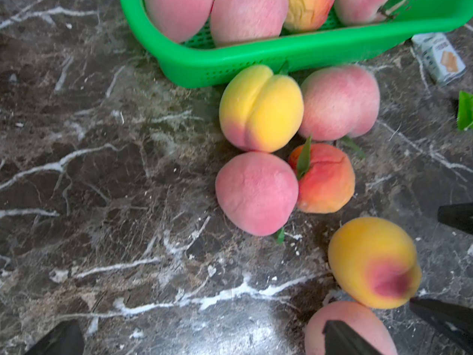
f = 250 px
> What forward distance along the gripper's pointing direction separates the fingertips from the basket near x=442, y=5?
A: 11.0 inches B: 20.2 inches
A
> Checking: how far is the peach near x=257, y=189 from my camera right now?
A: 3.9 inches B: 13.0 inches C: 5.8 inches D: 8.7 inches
D
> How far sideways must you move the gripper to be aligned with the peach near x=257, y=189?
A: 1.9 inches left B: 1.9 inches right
B
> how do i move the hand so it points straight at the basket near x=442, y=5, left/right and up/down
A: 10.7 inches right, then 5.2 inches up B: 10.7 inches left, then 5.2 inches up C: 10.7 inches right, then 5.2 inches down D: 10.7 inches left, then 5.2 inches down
A
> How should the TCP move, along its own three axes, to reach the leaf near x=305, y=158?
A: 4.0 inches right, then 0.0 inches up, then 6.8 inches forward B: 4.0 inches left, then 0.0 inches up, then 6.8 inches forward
A
